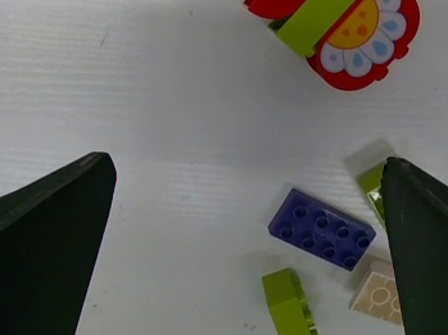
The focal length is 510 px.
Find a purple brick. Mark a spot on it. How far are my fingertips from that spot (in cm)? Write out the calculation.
Where the fingertips would meet: pixel (241, 166), depth ≈ 14.9 cm
Purple brick: pixel (311, 226), depth ≈ 31.5 cm
Forward = object depth − fingertip depth = 31.5 − 14.9 = 16.6 cm
Right of the fingertips ≈ 3.7 cm
Down from the fingertips ≈ 5.6 cm
Distance = √(forward² + right² + down²) = √(16.6² + 3.7² + 5.6²) = 17.9 cm
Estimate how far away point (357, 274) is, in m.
0.341
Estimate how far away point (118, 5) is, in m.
0.273
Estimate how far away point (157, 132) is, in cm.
29.5
